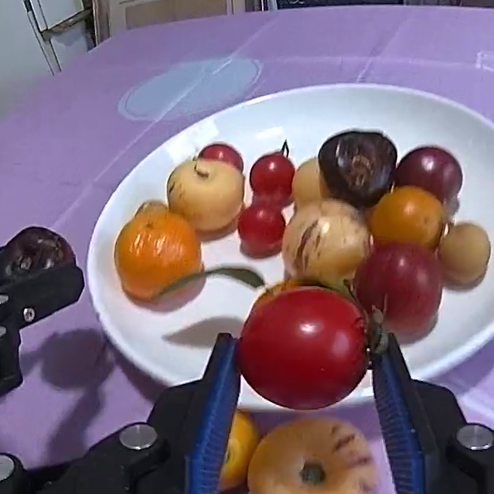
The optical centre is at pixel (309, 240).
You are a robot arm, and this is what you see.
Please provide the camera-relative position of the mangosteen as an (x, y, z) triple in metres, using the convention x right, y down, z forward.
(-0.122, 0.010, 0.190)
